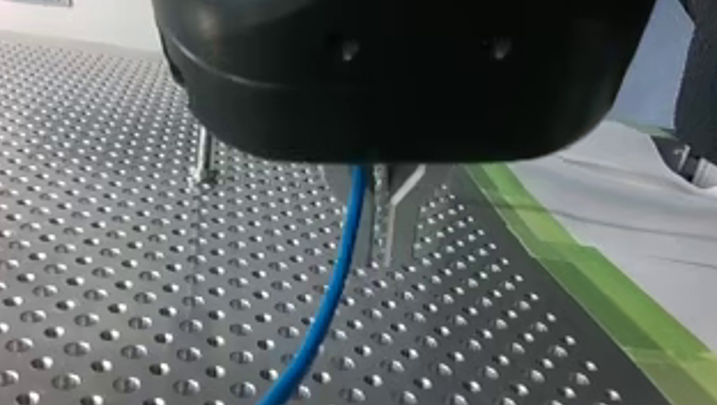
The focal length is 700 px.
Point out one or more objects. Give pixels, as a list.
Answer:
- cable (311,330)

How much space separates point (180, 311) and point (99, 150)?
20.6 centimetres

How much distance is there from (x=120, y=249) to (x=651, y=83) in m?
0.914

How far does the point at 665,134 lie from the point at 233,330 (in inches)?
30.04

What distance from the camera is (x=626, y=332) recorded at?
0.342 meters

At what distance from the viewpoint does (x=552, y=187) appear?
1.845 ft

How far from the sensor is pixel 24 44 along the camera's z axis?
27.75 inches

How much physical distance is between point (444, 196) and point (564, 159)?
0.745 ft

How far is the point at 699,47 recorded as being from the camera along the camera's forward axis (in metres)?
0.874

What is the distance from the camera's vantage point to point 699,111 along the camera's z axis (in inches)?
33.19

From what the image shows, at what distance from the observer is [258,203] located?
412 mm

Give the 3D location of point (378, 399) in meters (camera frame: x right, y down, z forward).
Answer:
(0.007, 0.072, 0.254)

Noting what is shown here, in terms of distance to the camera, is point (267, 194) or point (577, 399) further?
point (267, 194)

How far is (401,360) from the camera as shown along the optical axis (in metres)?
0.281

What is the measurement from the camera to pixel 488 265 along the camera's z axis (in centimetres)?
38.9

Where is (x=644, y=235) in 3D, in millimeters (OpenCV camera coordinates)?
(198, 23, 498)

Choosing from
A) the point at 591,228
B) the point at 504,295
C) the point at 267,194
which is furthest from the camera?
the point at 591,228

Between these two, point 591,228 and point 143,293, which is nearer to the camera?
point 143,293
